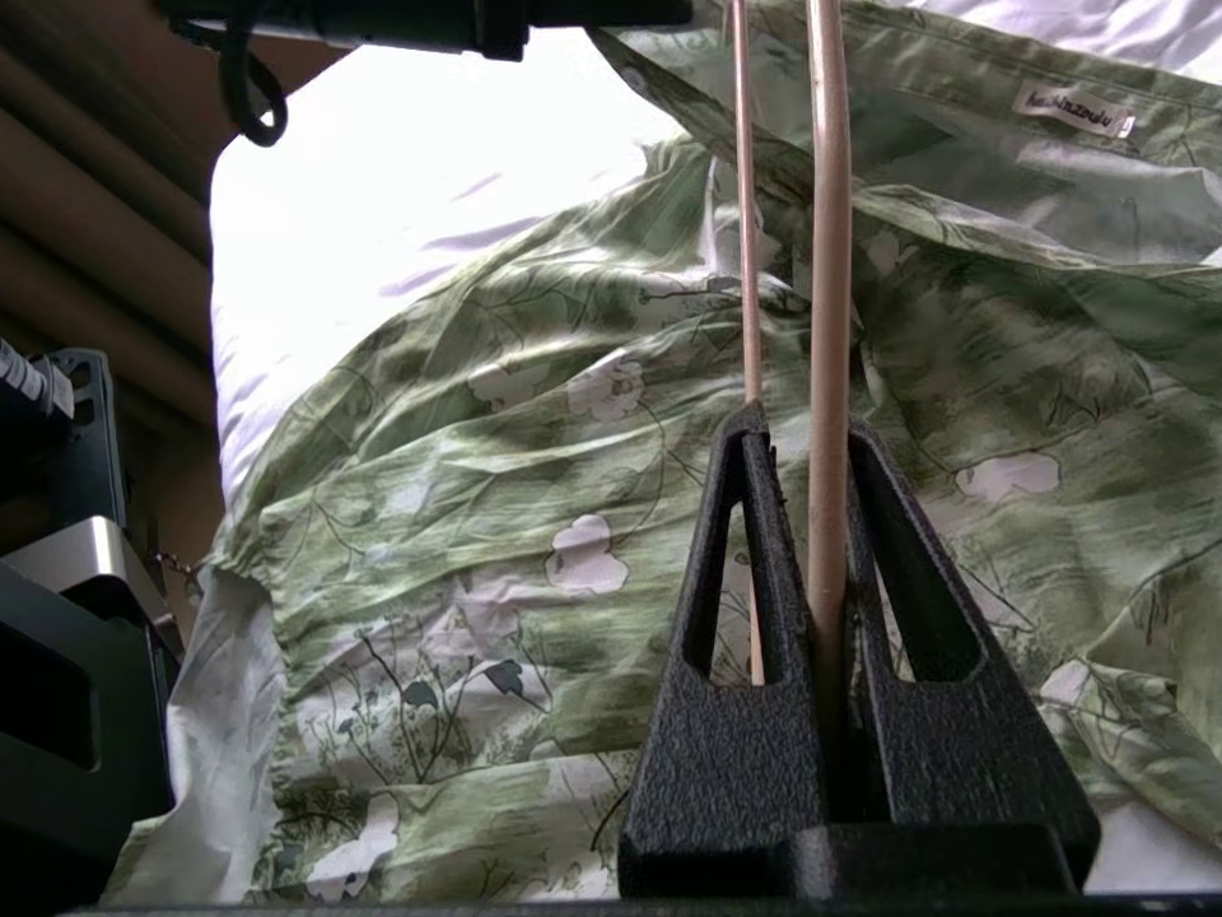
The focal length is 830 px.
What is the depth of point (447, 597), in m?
0.409
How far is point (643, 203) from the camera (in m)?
0.488
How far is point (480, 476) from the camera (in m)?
0.440
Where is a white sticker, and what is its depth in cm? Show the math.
Pixel: (1071, 106)
Opposite edges: (1019, 93), (1133, 125)
Size in the image = √((1133 − 1019)² + (125 − 93)²) = 118 px
Real size ≈ 5.3 cm
Distance from the camera = focal length × real size / size in the image = 830 × 5.3 / 118 = 37.3 cm
